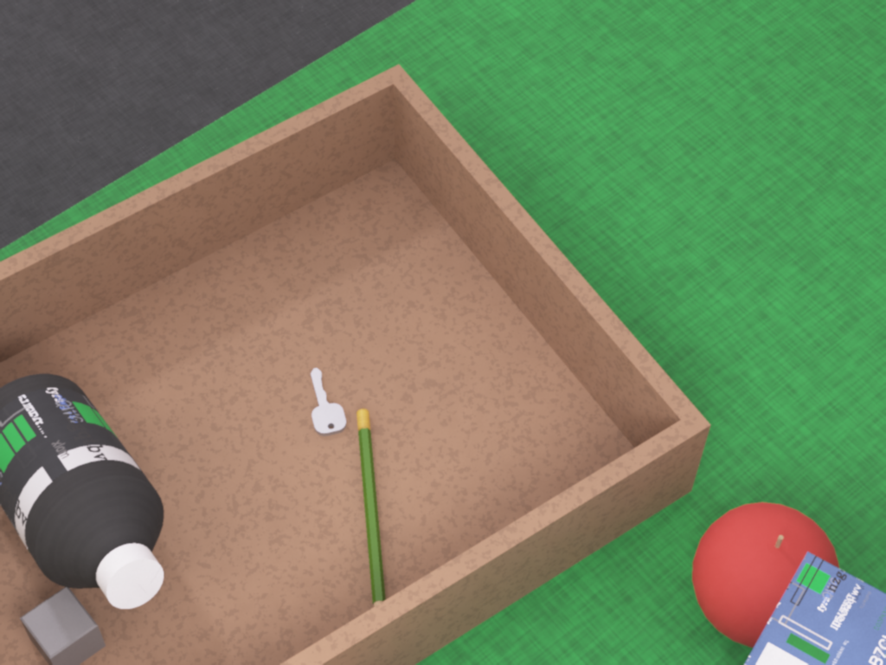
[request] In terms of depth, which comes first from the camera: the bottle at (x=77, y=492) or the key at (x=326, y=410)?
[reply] the bottle
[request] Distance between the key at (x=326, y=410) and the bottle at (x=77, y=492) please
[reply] ~18.1 centimeters
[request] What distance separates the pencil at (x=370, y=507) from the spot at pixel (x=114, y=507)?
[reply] ~15.7 centimeters
